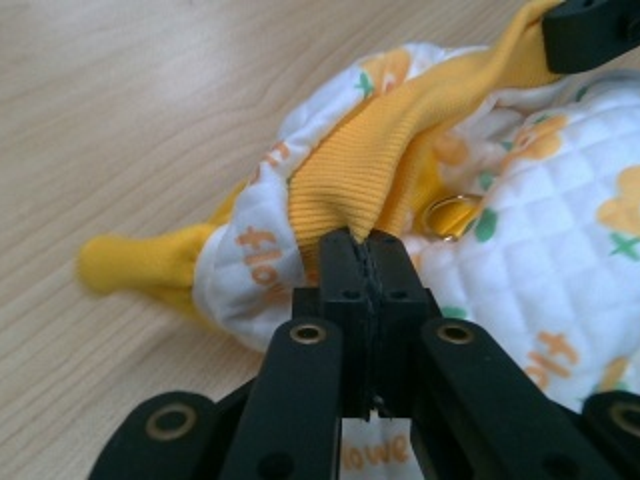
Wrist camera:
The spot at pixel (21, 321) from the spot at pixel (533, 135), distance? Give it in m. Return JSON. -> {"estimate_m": 0.181}
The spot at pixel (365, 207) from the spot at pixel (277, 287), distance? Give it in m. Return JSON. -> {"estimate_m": 0.028}
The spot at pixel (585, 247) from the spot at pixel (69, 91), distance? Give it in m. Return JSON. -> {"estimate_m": 0.240}
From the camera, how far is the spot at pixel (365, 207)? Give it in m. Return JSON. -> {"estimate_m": 0.097}
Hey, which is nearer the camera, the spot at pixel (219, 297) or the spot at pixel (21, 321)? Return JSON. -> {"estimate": "spot at pixel (219, 297)"}
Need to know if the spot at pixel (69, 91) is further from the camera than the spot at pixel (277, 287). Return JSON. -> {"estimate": true}
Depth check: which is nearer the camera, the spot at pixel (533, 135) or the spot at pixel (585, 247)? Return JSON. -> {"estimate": "spot at pixel (585, 247)"}
